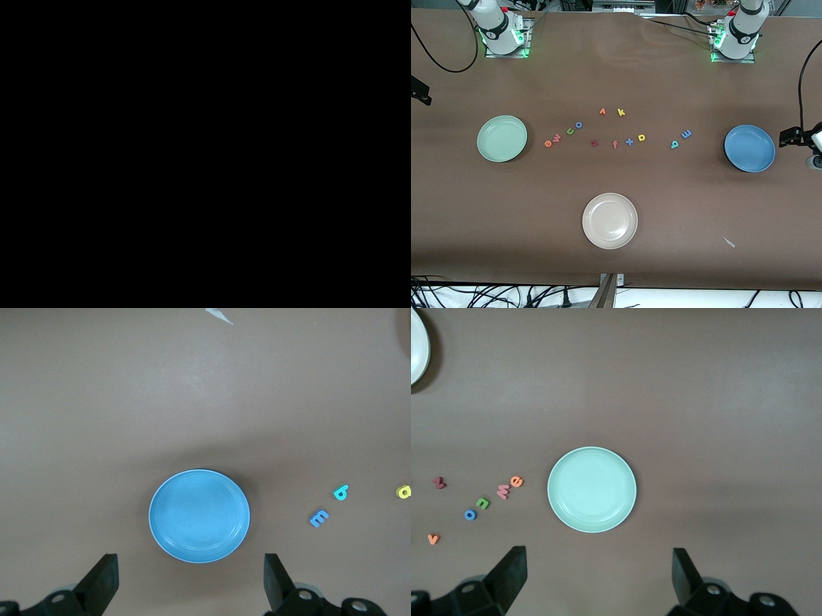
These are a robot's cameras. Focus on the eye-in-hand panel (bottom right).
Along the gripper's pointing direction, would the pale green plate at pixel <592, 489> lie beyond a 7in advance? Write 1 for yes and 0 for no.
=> 1
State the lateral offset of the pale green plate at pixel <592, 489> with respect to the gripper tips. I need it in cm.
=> The left/right displacement of the pale green plate at pixel <592, 489> relative to the tool tip is 4.5cm left.
